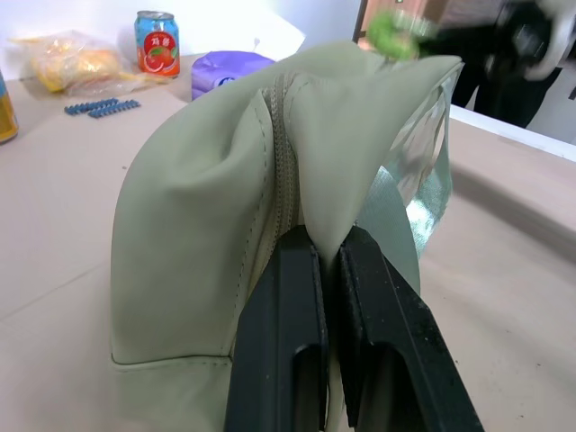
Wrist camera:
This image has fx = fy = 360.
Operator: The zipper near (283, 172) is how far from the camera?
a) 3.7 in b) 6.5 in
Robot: a
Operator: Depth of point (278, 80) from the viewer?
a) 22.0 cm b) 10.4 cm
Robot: b
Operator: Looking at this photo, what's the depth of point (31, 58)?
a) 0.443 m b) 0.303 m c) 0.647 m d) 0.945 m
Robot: a
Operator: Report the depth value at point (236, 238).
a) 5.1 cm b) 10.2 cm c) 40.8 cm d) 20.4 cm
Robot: b
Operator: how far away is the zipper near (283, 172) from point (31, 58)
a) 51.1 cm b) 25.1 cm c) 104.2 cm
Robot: a
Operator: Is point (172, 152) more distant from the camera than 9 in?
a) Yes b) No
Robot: b
